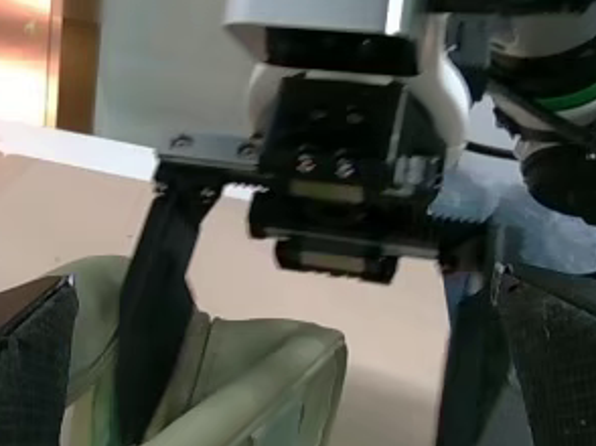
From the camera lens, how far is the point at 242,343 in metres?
0.222

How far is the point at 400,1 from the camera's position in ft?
0.573

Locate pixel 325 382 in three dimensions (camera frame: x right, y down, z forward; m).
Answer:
(0.007, 0.043, 0.219)

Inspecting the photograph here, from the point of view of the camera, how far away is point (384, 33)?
177 millimetres

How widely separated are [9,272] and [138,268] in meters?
0.342

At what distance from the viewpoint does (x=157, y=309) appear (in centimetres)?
21.8

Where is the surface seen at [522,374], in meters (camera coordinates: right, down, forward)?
(0.027, 0.018, 0.100)

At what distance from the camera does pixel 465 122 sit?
0.796ft

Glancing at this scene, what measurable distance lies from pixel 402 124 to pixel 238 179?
0.049 metres

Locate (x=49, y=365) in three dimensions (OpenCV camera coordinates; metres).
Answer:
(-0.028, 0.016, 0.089)

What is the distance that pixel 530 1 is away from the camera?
0.605ft

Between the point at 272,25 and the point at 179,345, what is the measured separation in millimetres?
94

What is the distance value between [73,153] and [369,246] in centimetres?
57.3

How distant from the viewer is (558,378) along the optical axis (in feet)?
0.290

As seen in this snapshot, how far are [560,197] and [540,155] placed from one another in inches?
0.91

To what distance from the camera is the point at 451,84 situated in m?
0.228

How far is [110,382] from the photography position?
0.209 metres
